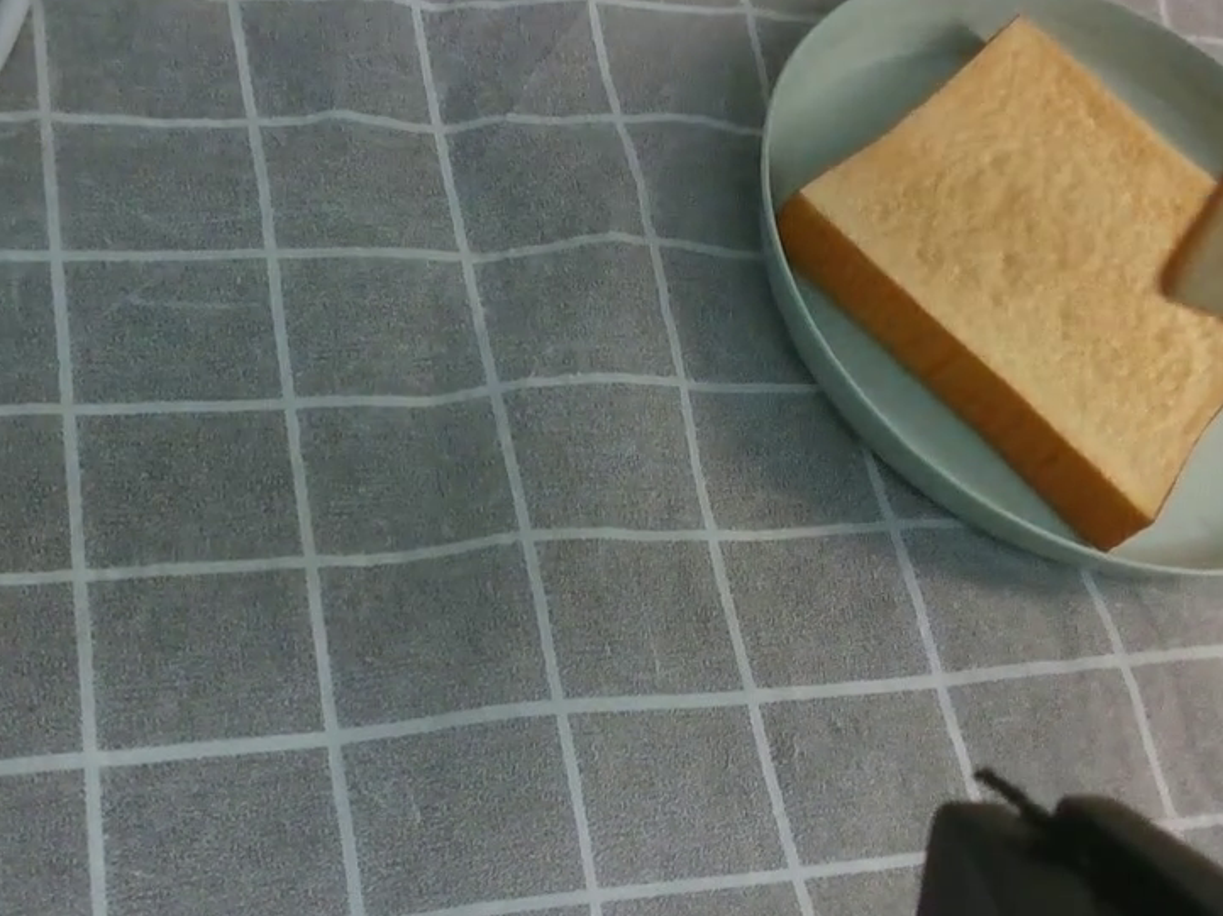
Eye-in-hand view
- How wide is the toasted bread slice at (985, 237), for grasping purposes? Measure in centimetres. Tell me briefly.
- roughly 10.4 cm
